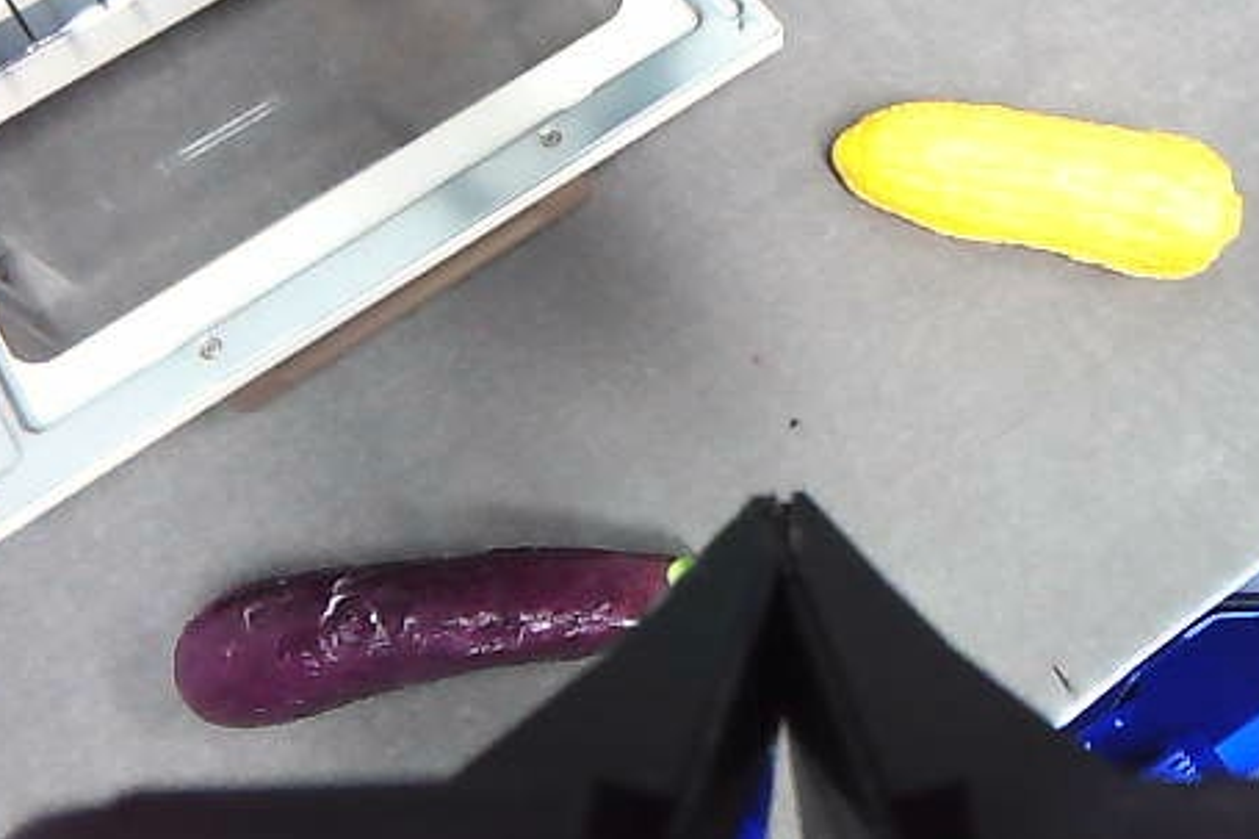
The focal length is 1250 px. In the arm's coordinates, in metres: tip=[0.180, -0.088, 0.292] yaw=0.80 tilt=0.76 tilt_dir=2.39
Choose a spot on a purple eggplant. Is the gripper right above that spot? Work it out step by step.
Purple eggplant: pixel (413, 627)
Spot straight below the gripper: (809, 747)
Error right in the picture ≈ -0.113 m
Error up in the picture ≈ 0.032 m
Picture right, in the arm's axes = (cos(yaw), sin(yaw)) = (cos(0.80), sin(0.80)) = (0.697, 0.717)
Picture up, in the arm's axes = (-sin(yaw), cos(yaw)) = (-0.717, 0.697)
Move = error right × picture right + error up × picture up = -0.113 × (0.697, 0.717) + 0.032 × (-0.717, 0.697) = (-0.102, -0.059) m
New position = tip + move = (0.180, -0.088) + (-0.102, -0.059) = (0.078, -0.147) m
Distance to move = √((-0.102)² + (-0.059)²) = 0.118 m
Lined up (within 0.02 m)? 0.118 ≥ 0.02, so no
